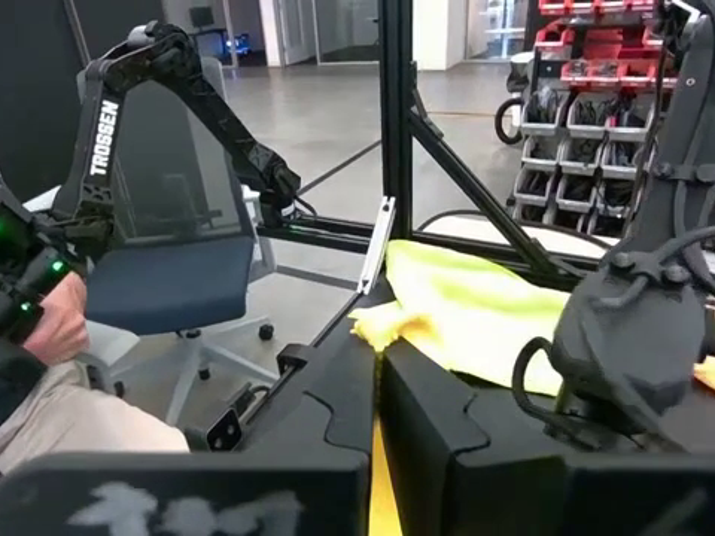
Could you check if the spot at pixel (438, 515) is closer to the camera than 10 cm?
Yes.

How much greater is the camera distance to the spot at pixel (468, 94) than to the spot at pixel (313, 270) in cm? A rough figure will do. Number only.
260

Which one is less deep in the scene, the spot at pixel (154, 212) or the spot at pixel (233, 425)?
spot at pixel (233, 425)

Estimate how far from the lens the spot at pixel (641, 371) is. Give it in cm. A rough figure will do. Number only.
25

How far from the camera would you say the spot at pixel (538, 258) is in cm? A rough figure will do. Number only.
67

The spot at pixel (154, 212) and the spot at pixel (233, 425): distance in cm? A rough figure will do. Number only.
142

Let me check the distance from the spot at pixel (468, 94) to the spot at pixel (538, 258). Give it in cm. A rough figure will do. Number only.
465

